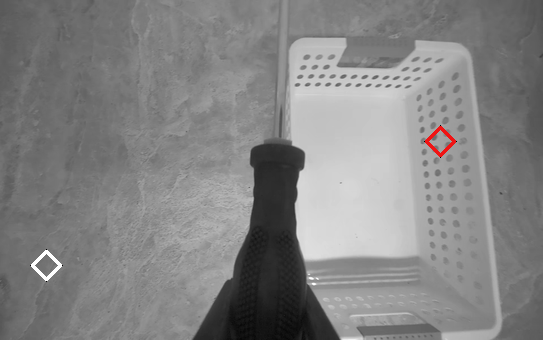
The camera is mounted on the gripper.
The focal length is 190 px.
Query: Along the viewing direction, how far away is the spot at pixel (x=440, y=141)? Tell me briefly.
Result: Around 25 cm.
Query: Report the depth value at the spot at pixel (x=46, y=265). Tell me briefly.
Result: 25 cm.
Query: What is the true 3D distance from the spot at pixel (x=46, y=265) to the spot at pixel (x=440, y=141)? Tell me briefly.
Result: 54 cm
